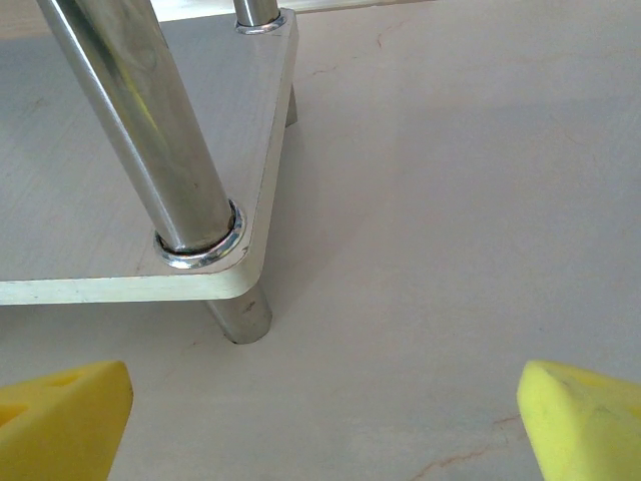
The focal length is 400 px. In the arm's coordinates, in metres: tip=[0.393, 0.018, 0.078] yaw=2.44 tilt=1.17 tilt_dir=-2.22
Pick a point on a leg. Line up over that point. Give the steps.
Leg: at (243, 316)
Going straight down, the gripper lands at: (342, 446)
Offset right in the image ≈ -0.039 m
Offset up in the image ≈ 0.048 m
Image right, in the arm's axes = (cos(yaw), sin(yaw)) = (cos(2.44), sin(2.44)) = (-0.764, 0.645)
Image up, in the arm's axes = (-sin(yaw), cos(yaw)) = (-0.645, -0.764)
Move = offset right × image right + offset up × image up = -0.039 × (-0.764, 0.645) + 0.048 × (-0.645, -0.764) = (-0.001, -0.062) m
Goal = tip + move = (0.393, 0.018) + (-0.001, -0.062) = (0.392, -0.044) m
Length of the move = √((-0.001)² + (-0.062)²) = 0.062 m
Lined up to begin with (within 0.02 m)? 0.062 ≥ 0.02, so no
